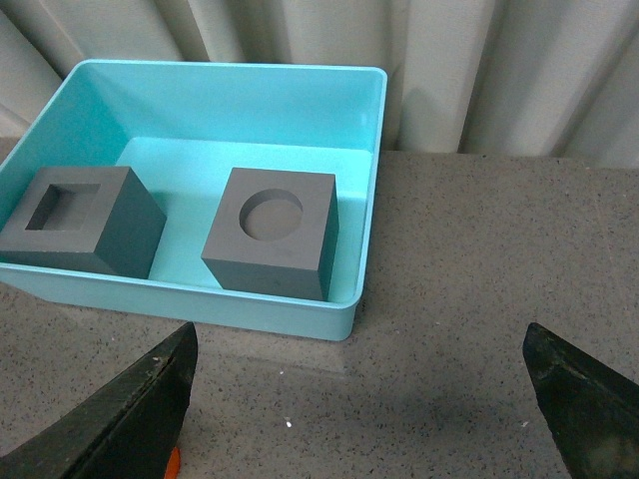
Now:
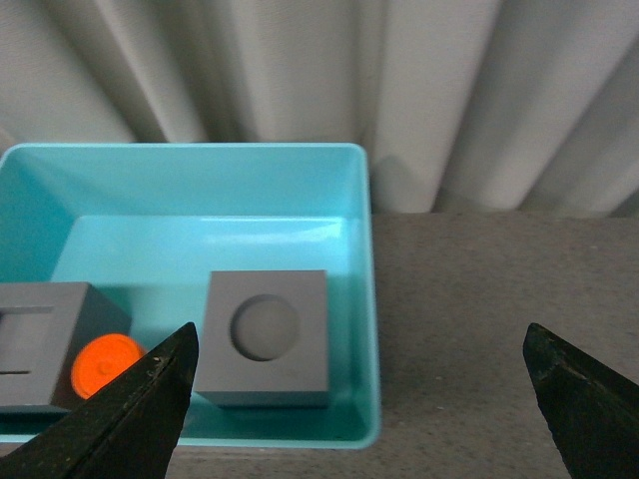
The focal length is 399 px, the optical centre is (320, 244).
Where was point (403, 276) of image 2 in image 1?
[419, 206]
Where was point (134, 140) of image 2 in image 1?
[180, 60]
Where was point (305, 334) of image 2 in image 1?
[307, 223]
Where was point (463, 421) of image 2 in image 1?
[458, 336]
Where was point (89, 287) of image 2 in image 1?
[131, 172]
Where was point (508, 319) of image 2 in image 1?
[519, 253]
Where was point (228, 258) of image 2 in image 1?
hidden
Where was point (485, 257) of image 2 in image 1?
[505, 196]
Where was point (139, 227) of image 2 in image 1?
[181, 148]
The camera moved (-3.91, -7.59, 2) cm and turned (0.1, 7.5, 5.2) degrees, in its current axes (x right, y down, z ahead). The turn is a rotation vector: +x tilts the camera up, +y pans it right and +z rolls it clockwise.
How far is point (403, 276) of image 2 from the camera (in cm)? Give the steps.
In image 1: (419, 206)
Lens distortion: small
With the camera's turn undone = (419, 206) rotated by (-0.1, -7.5, -5.2) degrees = (361, 201)
Parallax in y = 201 - 276 = -75 px
Pixels from centre = 201 - 244 = -43 px
Depth = (focal length * move down - pixels from centre * move ahead) / parallax = (399 * (-7.59) - (-43) * 2) / (-75) = (-3028.41 - (-86)) / (-75) = -2942.41 / (-75) = 39.2 cm
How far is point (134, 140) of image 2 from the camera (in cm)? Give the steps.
In image 1: (180, 60)
Lens distortion: small
With the camera's turn undone = (180, 60) rotated by (-0.1, -7.5, -5.2) degrees = (101, 66)
Parallax in y = 66 - 140 = -74 px
Pixels from centre = 66 - 244 = -178 px
Depth = (focal length * move down - pixels from centre * move ahead) / parallax = (399 * (-7.59) - (-178) * 2) / (-74) = (-3028.41 - (-356)) / (-74) = -2672.41 / (-74) = 36.1 cm
